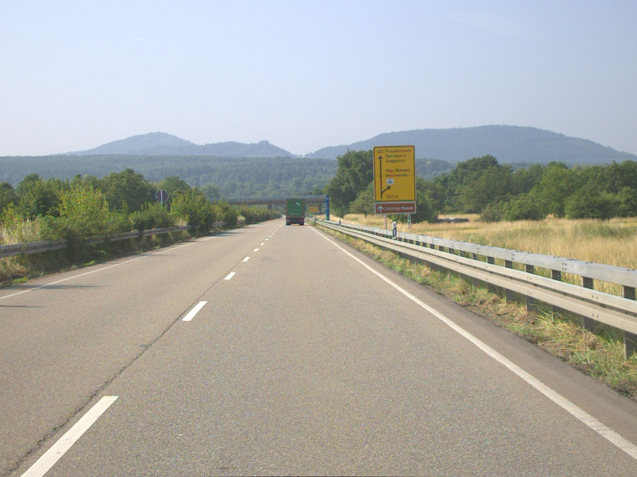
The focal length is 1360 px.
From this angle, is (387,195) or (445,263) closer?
(445,263)

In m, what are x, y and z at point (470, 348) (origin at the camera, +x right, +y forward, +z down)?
(1.69, 15.11, 1.21)

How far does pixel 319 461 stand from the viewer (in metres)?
8.44

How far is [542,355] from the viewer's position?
47.6 ft

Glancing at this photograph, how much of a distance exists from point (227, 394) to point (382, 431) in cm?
224

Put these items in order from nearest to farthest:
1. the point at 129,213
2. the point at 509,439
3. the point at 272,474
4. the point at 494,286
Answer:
the point at 272,474
the point at 509,439
the point at 494,286
the point at 129,213

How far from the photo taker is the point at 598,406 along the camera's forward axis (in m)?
10.8

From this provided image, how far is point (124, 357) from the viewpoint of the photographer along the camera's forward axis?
1427 centimetres

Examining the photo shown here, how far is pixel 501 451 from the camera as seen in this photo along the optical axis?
344 inches

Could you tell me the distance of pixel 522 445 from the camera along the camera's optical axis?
8950mm

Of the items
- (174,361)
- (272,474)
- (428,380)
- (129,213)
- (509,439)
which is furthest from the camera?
(129,213)

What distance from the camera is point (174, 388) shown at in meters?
11.8

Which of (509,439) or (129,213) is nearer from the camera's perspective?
(509,439)

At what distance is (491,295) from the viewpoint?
2464 centimetres

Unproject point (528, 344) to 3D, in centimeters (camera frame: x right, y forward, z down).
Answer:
(240, 1564, 121)

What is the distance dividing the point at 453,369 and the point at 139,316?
7.47m

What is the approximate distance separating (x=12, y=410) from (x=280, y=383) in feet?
8.76

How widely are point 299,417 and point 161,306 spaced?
11628 mm

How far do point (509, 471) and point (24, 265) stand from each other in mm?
27390

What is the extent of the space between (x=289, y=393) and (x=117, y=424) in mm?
2058

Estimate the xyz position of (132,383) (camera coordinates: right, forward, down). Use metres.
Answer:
(-1.65, 12.08, 1.28)

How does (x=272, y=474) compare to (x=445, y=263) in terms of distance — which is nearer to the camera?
(x=272, y=474)

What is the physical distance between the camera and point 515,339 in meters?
16.2
